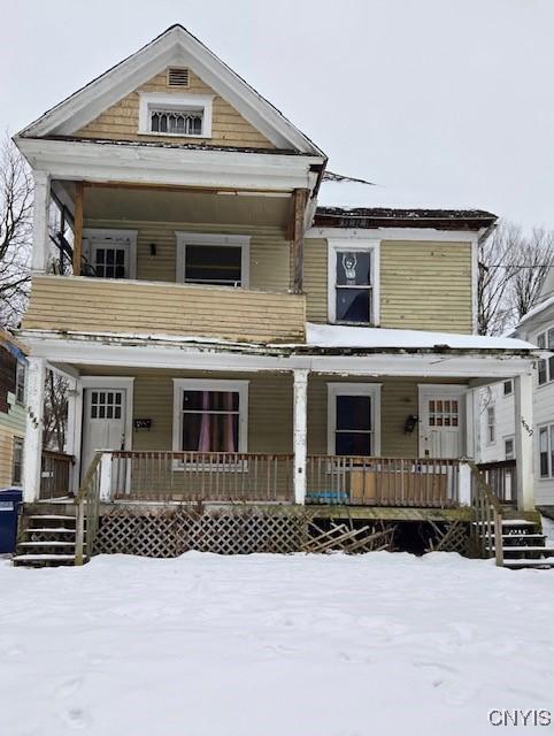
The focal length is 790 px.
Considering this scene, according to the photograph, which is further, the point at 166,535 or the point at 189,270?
the point at 189,270

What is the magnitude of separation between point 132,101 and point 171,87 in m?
0.79

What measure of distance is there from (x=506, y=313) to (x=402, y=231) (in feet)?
79.5

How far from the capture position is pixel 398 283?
16.8 m

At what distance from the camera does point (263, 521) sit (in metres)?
13.6

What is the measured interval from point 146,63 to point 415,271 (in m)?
6.82

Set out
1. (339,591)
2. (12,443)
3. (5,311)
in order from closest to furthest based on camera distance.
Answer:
(339,591) → (12,443) → (5,311)

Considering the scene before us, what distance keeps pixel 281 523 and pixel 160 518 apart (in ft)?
6.96

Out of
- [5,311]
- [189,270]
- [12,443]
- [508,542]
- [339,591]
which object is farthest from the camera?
[5,311]

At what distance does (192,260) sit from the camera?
54.4ft

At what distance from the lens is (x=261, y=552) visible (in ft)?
44.3

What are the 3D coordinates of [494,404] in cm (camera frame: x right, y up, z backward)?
(867, -144, -3148)

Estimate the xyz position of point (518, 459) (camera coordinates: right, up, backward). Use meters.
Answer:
(4.31, -1.63, -14.09)

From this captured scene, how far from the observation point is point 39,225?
13625 mm

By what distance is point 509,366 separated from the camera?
14.1m

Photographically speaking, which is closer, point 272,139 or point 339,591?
point 339,591

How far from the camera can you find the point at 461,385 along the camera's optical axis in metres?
16.9

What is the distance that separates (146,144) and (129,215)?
268 cm

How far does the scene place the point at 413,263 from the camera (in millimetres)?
16875

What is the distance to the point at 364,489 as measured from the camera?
14.0 m

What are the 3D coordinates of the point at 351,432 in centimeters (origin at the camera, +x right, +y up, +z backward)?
(158, -138, -1683)

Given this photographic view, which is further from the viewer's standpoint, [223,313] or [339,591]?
[223,313]

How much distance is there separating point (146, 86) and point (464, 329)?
8.07m
